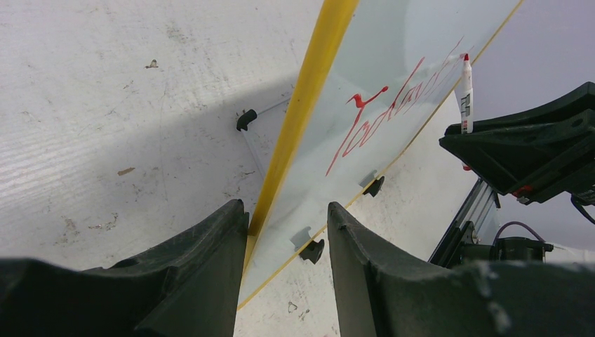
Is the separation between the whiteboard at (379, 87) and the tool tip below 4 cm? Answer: Nope
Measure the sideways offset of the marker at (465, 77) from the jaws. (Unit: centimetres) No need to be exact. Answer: That's 15 cm right.
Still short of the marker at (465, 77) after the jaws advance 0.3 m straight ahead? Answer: Nope
